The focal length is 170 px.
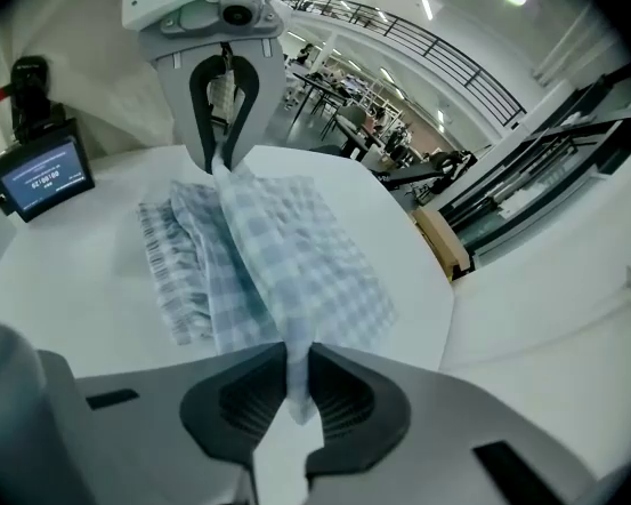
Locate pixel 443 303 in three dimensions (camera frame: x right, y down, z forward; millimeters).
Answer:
(369, 141, 426)

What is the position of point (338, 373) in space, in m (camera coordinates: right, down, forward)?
(0.012, 0.057, 0.071)

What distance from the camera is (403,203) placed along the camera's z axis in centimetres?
319.0

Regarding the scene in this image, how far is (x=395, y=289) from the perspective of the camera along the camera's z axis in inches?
12.41

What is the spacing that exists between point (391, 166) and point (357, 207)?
3.99 m

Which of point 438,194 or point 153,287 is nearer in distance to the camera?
point 153,287

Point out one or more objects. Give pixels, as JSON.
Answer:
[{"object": "pants", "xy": [294, 259]}]

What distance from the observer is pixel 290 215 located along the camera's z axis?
0.813 feet

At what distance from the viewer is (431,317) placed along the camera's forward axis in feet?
1.16

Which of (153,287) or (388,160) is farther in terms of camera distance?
(388,160)

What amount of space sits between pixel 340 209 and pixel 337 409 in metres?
0.33

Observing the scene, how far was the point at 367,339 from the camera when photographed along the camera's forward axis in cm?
21.0

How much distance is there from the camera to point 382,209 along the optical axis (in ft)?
1.56

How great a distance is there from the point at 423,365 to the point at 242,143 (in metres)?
0.43

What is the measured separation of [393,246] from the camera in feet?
1.30

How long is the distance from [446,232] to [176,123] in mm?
834

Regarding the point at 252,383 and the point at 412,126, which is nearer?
the point at 252,383

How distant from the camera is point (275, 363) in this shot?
3.29 inches
